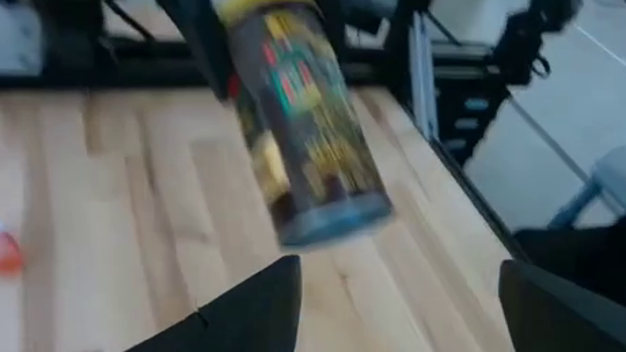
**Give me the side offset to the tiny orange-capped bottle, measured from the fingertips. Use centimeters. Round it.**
left: 25

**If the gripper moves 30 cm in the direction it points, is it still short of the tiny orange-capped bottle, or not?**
No

